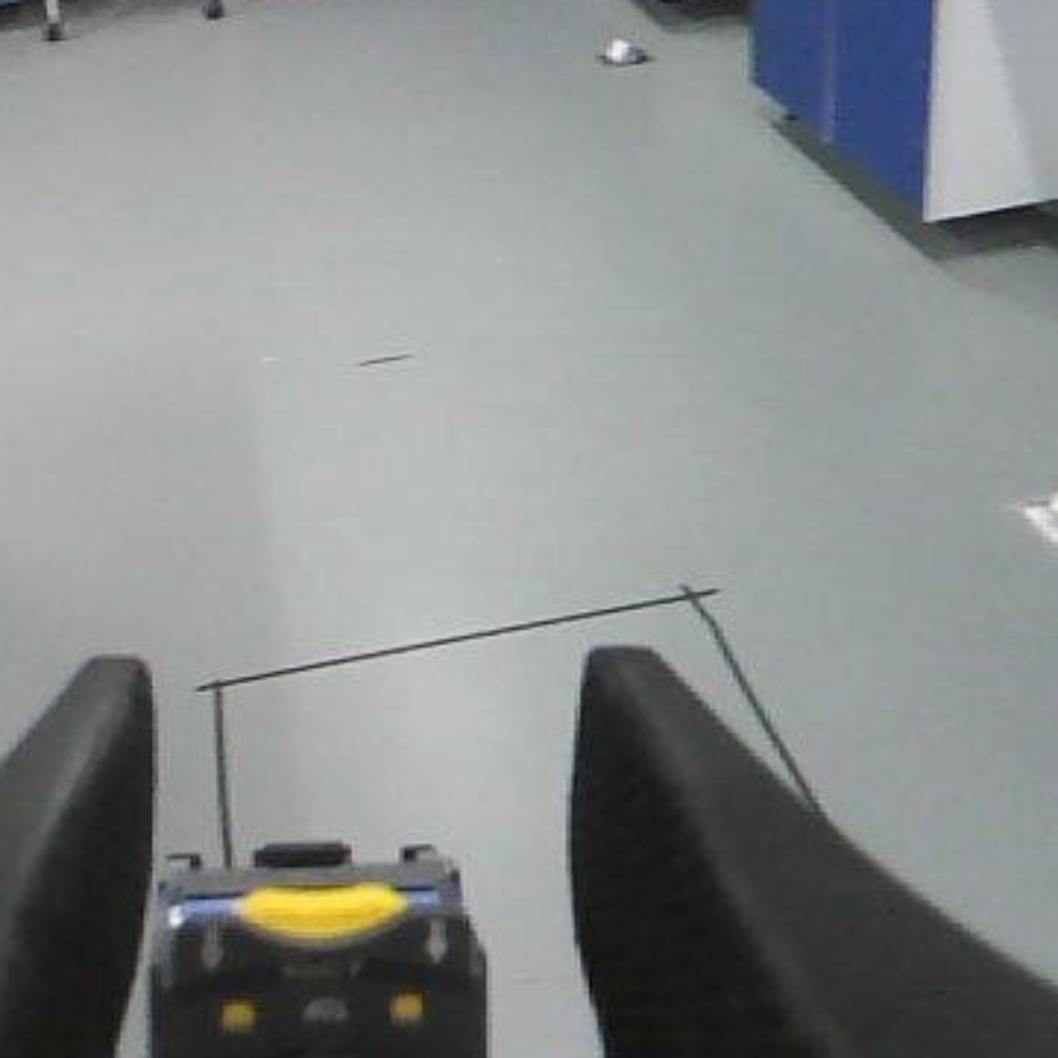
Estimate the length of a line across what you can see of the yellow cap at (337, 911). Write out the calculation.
Real size ≈ 1.7 cm
Edges: (244, 917), (405, 908)
Size in pixels = √((405 - 244)² + (917 - 908)²) = 161 px
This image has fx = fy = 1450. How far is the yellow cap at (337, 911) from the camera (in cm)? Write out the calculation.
Distance from the camera = focal length × real size / size in pixels = 1450 × 1.7 / 161 = 15.3 cm
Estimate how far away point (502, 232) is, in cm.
274.9
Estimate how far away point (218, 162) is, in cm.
328.4
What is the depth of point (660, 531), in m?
1.882
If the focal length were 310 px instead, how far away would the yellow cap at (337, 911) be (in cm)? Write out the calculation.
Distance from the camera = focal length × real size / size in pixels = 310 × 1.7 / 161 = 3.3 cm
